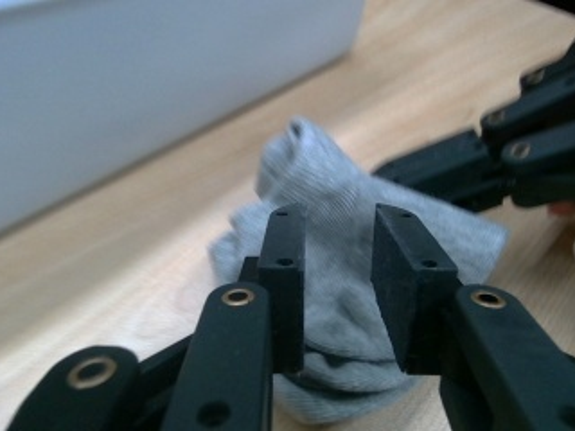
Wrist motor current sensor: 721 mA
1. What's the distance from my viewpoint to the spot at pixel (480, 232), in inches?
3.7in
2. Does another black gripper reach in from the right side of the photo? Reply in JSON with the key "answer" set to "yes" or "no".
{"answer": "yes"}
3. please estimate depth for the sock at (317, 180)
Report lengths in inches.
4.2in
4. Need depth of the spot at pixel (115, 173) from the camera. Report lengths in inches.
6.8in
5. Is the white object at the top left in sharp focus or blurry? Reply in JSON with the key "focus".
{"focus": "blurry"}
6. how far away is the sock at (317, 180) from the spot at pixel (480, 232)
Report lengths in inches.
1.7in
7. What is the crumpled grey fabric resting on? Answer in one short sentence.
The grey fabric is resting on a light wooden surface.
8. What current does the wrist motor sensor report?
721 mA
